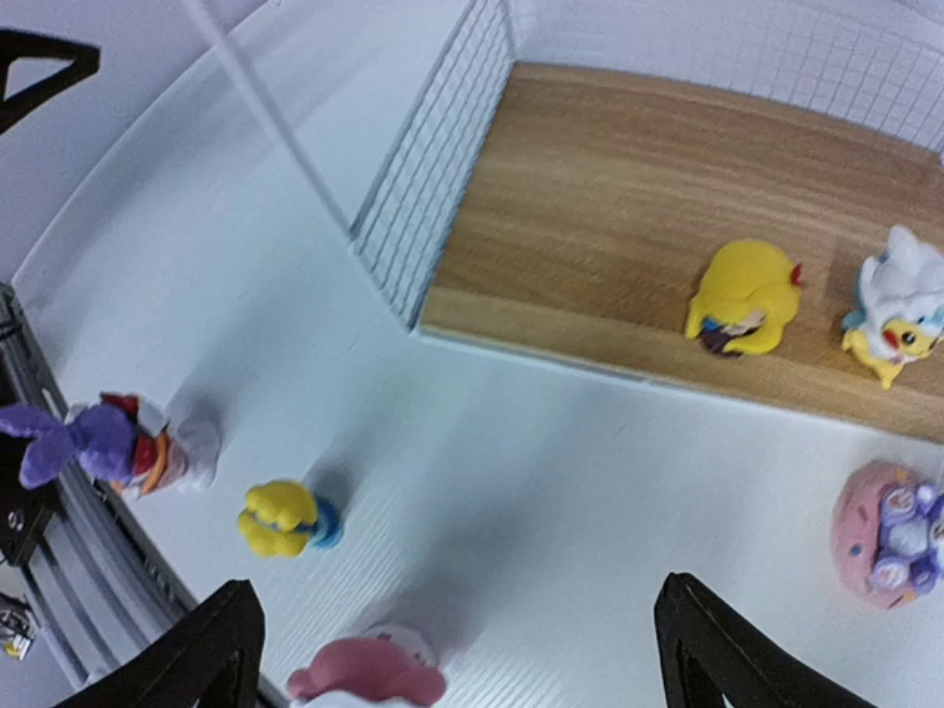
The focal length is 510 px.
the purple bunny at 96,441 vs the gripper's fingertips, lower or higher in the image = higher
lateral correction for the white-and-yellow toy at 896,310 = right
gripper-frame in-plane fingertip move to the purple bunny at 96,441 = 153 mm left and 22 mm down
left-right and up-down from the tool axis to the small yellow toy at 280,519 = 64 mm left and 41 mm down
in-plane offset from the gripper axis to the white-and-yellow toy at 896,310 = 160 mm right and 42 mm up
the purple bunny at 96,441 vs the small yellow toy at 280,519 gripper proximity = the small yellow toy
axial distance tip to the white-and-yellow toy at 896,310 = 68 mm
